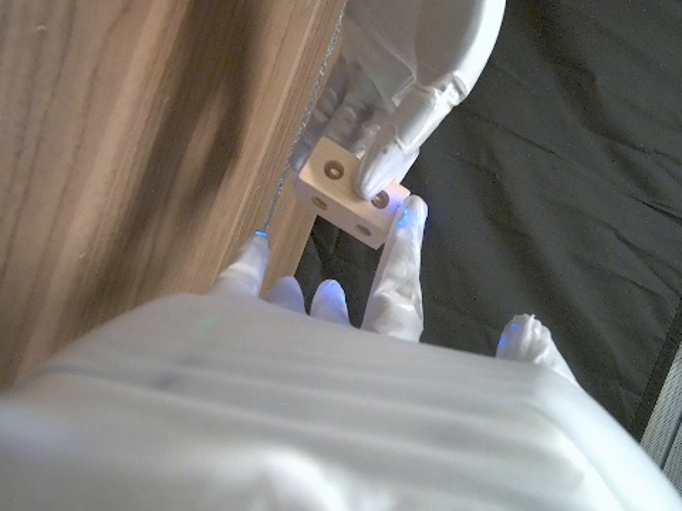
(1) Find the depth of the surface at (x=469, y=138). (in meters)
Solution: 0.670 meters.
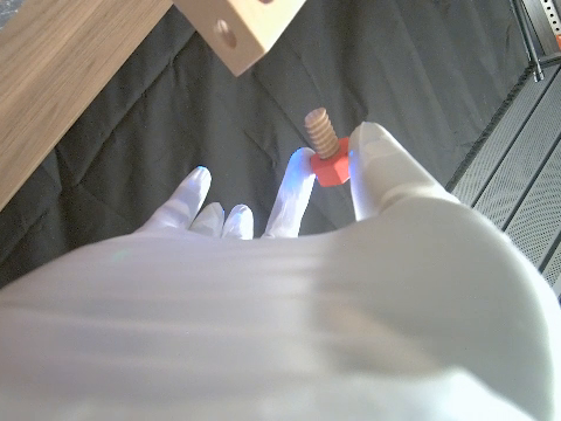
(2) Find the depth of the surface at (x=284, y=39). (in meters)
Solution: 0.576 meters.
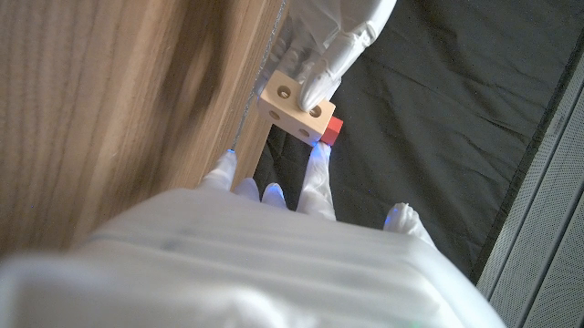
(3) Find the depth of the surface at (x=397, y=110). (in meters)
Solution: 0.660 meters.
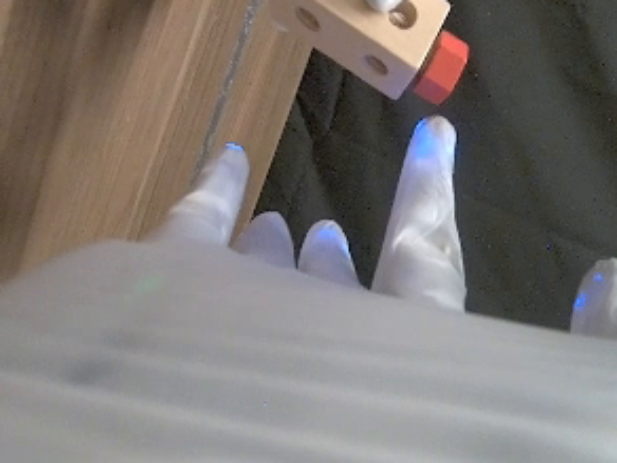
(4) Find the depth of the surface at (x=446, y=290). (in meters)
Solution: 0.109 meters.
